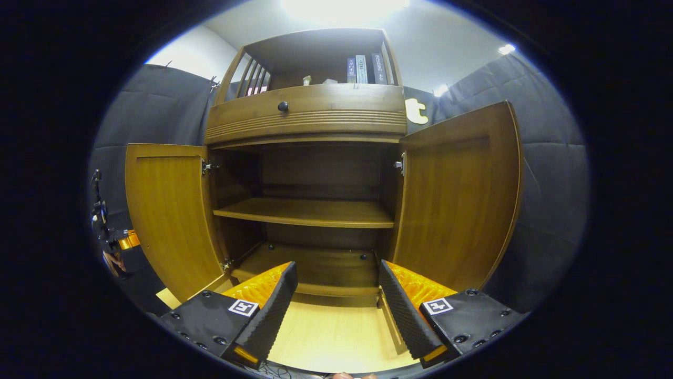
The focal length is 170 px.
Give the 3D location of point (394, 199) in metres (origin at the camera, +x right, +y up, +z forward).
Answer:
(0.149, -0.017, 0.426)

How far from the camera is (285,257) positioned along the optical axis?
2.173 feet

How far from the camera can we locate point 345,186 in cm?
72.3

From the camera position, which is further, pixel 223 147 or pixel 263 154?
pixel 263 154

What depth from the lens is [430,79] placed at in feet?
3.56

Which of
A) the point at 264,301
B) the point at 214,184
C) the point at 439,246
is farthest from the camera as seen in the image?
the point at 214,184

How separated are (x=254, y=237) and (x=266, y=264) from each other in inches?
6.85

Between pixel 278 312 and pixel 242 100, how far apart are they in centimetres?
53.5

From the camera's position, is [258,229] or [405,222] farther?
[258,229]

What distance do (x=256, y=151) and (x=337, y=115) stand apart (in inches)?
17.78

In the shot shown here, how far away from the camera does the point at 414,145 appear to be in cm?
28.4

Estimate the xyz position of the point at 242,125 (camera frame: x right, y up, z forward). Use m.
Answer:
(-0.255, 0.207, 0.367)

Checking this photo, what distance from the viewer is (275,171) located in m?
0.73

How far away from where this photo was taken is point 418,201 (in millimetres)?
276

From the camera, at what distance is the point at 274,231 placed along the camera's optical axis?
31.12 inches

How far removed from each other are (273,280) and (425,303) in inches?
4.11

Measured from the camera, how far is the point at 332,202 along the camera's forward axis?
0.65 m

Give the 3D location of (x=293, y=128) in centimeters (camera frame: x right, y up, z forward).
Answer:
(-10.3, 17.2, 35.8)

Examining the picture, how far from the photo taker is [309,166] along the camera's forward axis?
0.72 m

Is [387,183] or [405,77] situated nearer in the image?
[387,183]

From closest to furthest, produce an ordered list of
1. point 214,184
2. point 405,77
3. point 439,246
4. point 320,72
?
point 439,246 < point 214,184 < point 320,72 < point 405,77

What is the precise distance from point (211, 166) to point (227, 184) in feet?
0.36

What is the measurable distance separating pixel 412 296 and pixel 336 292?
1.591ft
